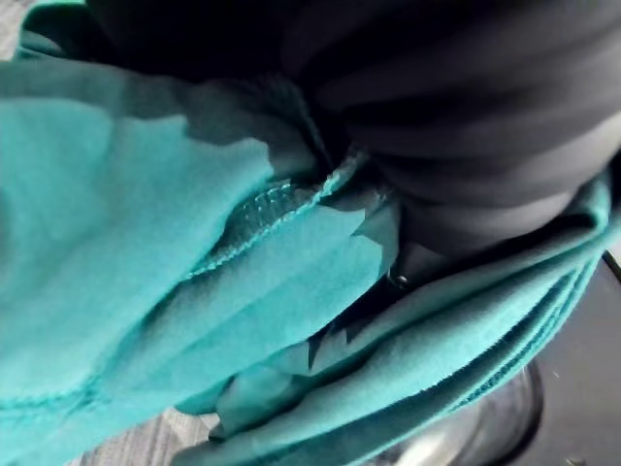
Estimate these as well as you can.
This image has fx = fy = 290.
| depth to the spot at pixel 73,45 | 0.078 meters |
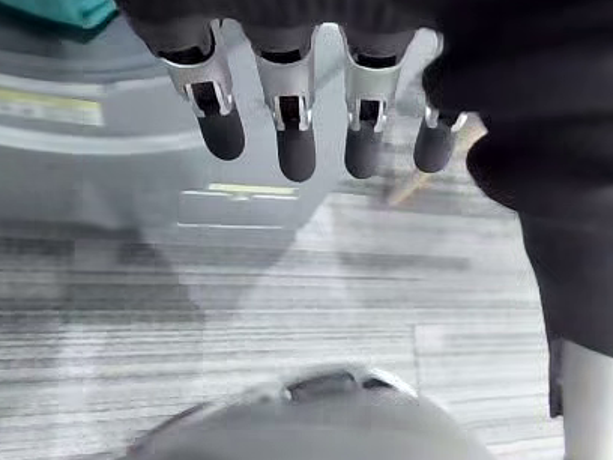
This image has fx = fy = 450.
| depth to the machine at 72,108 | 0.364 meters |
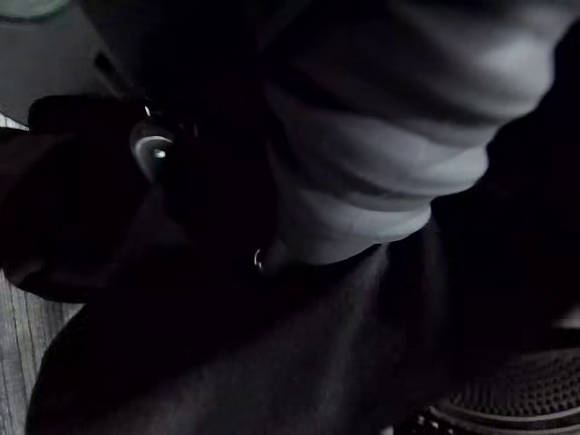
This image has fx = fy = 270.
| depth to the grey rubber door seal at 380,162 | 0.065 meters |
